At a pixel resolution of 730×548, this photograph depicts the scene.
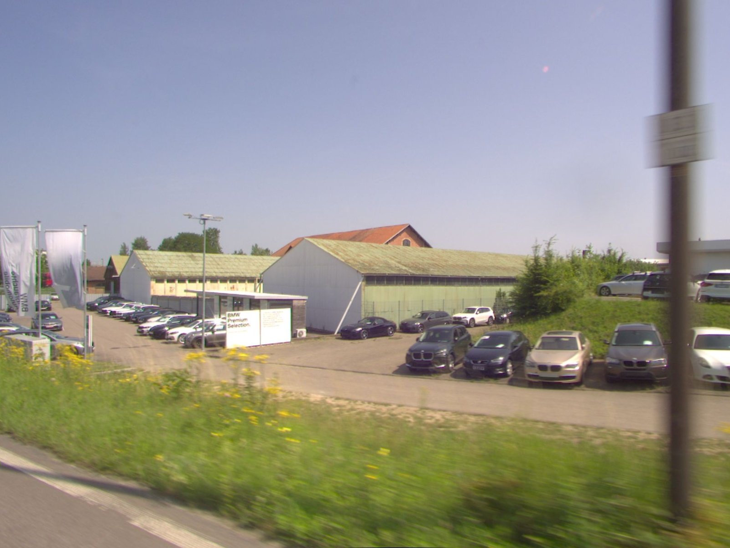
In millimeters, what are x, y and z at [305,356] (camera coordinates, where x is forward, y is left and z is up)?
(22672, 2928, -3977)

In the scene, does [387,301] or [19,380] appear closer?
[19,380]

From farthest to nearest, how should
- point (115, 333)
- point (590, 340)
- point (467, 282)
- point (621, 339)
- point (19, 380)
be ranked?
point (467, 282)
point (115, 333)
point (590, 340)
point (621, 339)
point (19, 380)

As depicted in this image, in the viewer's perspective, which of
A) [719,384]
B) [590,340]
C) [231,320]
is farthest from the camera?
[231,320]

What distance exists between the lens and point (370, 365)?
19.6m

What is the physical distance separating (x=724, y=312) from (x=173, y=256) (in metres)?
66.8

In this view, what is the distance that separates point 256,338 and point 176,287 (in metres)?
40.1

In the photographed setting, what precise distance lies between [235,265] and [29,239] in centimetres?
5191

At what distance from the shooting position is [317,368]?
63.9 feet

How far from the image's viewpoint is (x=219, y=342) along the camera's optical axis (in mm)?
29081

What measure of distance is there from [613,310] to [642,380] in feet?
22.3

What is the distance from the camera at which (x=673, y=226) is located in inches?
80.8

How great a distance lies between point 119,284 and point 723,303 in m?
81.9

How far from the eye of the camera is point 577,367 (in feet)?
46.3

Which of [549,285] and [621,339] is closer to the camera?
[621,339]

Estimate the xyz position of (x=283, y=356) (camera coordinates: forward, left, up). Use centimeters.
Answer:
(2269, 408, -401)

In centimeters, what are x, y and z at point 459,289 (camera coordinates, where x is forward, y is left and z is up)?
(4080, -872, -138)

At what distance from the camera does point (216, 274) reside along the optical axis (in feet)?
215

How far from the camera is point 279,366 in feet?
65.1

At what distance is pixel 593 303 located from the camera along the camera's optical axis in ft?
70.5

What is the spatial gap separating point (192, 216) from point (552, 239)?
2043 centimetres

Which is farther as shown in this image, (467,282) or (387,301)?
(467,282)

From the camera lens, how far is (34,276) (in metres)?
19.6
